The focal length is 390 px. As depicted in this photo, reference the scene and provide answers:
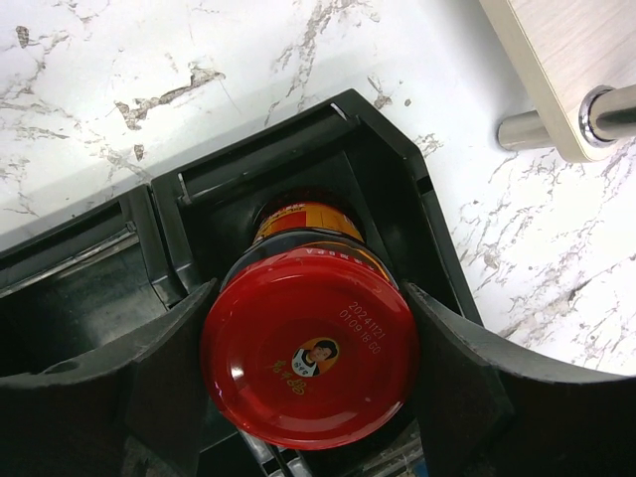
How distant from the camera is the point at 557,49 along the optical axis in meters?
0.19

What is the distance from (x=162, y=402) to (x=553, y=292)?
307 millimetres

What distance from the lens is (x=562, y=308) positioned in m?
0.30

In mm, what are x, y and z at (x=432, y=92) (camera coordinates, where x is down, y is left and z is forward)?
(-96, -77, 255)

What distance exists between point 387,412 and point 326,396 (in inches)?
0.73

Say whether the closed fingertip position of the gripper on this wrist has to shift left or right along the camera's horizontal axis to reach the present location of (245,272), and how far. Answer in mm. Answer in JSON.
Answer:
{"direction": "left", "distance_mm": 18}

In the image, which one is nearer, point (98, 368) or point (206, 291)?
point (98, 368)

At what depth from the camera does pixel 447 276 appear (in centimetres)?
18.9

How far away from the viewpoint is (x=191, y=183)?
19.5cm

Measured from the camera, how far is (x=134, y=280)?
232 millimetres

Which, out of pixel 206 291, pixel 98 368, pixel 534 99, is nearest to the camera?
pixel 98 368

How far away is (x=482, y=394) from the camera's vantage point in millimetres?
72

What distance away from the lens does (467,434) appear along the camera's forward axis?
0.08 meters

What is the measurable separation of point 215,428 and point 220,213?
0.14m

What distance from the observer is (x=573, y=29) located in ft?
0.64

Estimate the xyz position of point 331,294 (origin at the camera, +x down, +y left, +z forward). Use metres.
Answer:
(0.015, -0.004, 0.103)

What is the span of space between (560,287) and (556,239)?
0.04 meters

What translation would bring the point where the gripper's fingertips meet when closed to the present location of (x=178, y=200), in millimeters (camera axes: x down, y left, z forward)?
(-39, 64, 37)

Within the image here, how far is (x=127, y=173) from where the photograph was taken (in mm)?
224

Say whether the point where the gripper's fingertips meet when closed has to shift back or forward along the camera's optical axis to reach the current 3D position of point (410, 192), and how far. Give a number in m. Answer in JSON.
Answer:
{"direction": "forward", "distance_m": 0.034}

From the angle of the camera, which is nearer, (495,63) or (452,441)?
(452,441)

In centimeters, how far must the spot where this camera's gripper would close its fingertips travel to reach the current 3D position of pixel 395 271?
12.6

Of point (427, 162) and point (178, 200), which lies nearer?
point (178, 200)

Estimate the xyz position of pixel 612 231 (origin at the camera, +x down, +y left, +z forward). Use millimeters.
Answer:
(-7, -234, 304)

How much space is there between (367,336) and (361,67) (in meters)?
0.19

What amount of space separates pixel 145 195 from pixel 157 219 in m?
0.02

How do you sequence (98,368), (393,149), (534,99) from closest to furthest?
(98,368), (393,149), (534,99)
